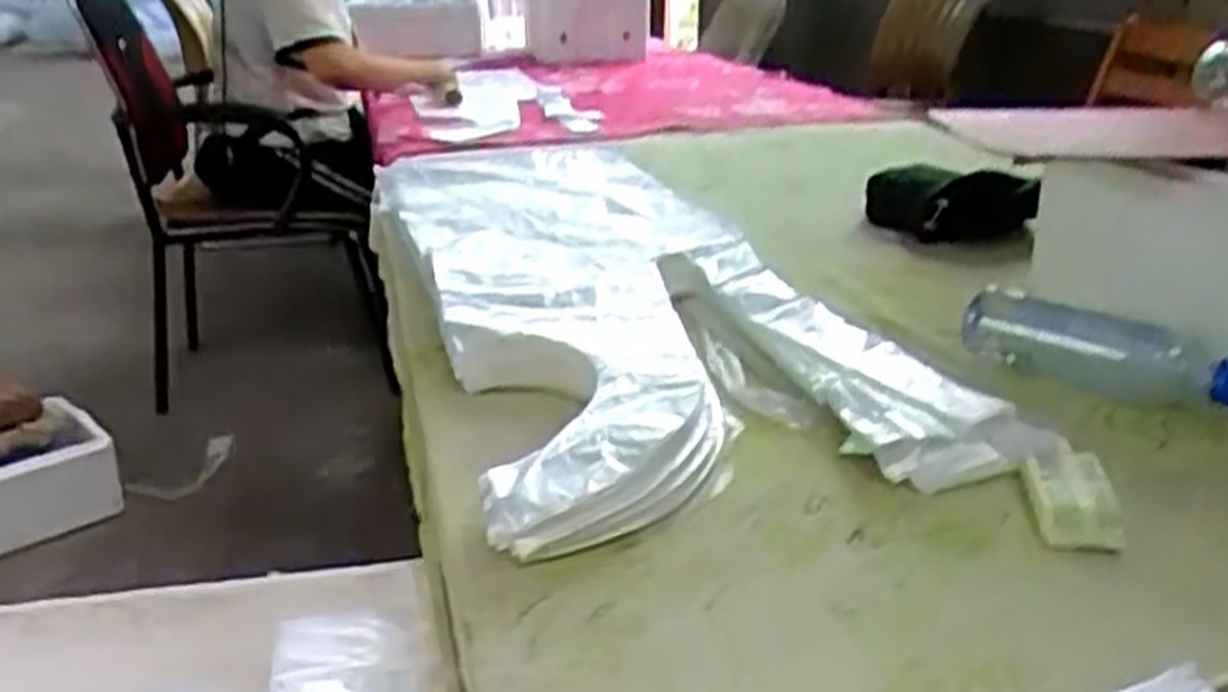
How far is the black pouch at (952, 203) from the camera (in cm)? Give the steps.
Endpoints: (865, 198), (1036, 214)
Actual size ~ 19.4 cm
Size in the image = sqrt((1036 - 865)**2 + (214 - 198)**2) = 172 px
Focal length ~ 1060 px
Distance from the camera = focal length * actual size / size in the image = 1060 * 19.4 / 172 = 119.6 cm
